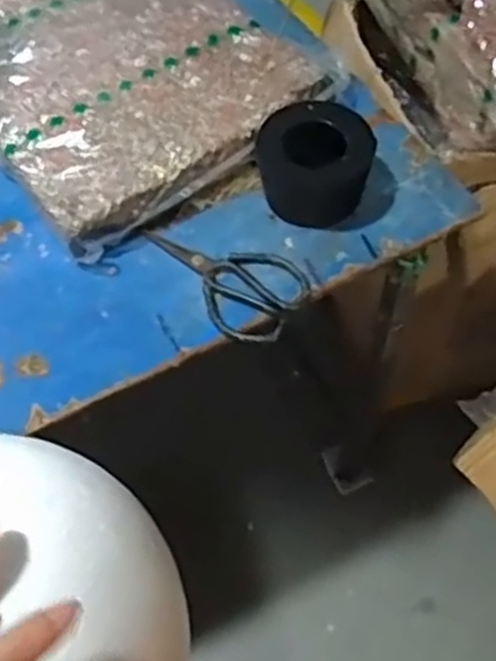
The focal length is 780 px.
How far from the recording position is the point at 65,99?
86.6 centimetres

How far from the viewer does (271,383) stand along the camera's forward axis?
4.765ft

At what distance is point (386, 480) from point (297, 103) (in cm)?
78.1

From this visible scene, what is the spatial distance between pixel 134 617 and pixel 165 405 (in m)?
1.114

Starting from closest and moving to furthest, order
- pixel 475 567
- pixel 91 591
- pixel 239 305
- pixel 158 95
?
pixel 91 591, pixel 239 305, pixel 158 95, pixel 475 567

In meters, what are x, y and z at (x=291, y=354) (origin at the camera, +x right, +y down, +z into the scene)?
(0.079, 0.043, 1.457)

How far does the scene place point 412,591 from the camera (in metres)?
1.344

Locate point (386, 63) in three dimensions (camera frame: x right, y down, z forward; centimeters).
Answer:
(22.1, -42.7, 123.2)

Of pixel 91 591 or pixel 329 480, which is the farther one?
pixel 329 480

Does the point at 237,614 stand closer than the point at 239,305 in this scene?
No

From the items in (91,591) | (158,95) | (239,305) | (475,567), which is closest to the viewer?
(91,591)

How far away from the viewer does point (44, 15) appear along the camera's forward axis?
0.956 metres

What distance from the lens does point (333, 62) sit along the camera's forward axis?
0.909 meters

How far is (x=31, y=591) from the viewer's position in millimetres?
303

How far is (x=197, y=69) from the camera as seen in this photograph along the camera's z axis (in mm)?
882

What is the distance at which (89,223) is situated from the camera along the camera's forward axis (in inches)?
30.49

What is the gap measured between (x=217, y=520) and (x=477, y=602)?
1.480 feet

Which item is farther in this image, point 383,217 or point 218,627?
point 218,627

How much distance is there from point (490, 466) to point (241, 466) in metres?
0.690

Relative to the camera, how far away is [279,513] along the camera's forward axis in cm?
141.7

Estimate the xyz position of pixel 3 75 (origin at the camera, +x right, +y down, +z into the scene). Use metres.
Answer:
(-0.290, -0.303, 0.898)

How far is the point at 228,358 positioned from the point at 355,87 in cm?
64.5

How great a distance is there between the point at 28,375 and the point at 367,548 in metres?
0.824
